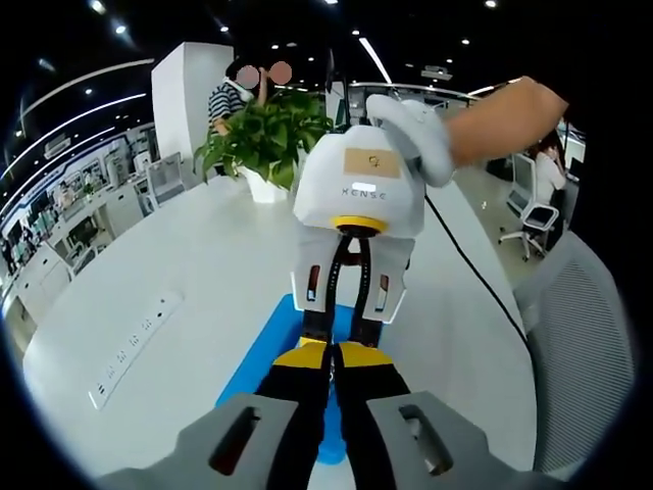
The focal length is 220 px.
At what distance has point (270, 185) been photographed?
59.6 cm

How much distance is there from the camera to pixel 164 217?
62.0cm

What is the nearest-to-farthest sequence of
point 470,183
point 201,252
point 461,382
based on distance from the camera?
point 461,382
point 201,252
point 470,183

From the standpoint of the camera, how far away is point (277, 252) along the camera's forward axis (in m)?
0.421

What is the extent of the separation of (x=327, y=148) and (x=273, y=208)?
525 millimetres

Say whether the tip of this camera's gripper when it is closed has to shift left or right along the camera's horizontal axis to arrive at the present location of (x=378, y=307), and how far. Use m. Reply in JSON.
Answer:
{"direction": "right", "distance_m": 0.030}

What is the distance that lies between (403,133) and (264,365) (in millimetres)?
249

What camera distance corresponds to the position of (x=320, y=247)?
156 millimetres

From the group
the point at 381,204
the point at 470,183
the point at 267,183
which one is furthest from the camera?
the point at 470,183

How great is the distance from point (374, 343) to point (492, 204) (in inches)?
130.11

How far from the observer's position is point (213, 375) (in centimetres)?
20.6

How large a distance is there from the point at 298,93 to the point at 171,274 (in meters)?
0.544

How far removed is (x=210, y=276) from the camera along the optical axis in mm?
363

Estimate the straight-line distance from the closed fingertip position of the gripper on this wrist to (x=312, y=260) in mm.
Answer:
66

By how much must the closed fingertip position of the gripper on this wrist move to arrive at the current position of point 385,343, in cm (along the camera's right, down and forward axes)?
(6.5, 6.4, 13.2)

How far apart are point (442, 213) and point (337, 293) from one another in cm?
40.1

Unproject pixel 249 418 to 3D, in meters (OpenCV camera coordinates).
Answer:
(-0.024, 0.051, 0.046)

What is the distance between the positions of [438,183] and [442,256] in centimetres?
33.0

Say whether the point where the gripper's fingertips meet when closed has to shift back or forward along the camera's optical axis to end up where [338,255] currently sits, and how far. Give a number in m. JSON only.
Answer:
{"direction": "forward", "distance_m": 0.042}

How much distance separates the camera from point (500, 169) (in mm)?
3503

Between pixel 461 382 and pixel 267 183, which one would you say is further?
pixel 267 183

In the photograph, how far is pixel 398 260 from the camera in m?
0.149

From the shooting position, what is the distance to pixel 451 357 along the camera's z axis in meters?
0.216

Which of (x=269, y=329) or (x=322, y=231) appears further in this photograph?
(x=269, y=329)

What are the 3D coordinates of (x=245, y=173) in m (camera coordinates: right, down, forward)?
(-0.256, -0.219, 0.585)

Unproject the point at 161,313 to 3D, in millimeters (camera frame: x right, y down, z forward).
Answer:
(-296, 118, 277)

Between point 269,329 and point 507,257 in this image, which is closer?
point 269,329
